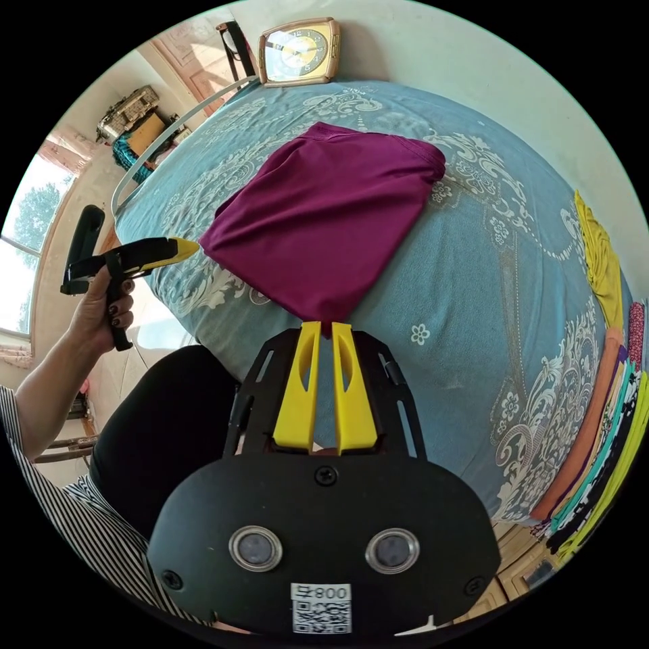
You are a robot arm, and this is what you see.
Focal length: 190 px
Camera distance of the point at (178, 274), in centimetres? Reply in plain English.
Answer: The distance from the camera to the point at (178, 274) is 25.1 centimetres.
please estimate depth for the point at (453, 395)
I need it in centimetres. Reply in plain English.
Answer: The camera sees the point at (453, 395) at a depth of 17.6 centimetres.
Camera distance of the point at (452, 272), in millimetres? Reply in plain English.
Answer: The point at (452, 272) is at a depth of 198 millimetres.
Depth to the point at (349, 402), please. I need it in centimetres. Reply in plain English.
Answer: The camera is separated from the point at (349, 402) by 7.2 centimetres.
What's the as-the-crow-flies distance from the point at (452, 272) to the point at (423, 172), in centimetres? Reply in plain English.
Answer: A string stretched from the point at (452, 272) to the point at (423, 172) would measure 16.4 centimetres.
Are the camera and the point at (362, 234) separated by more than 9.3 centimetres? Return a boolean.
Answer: true
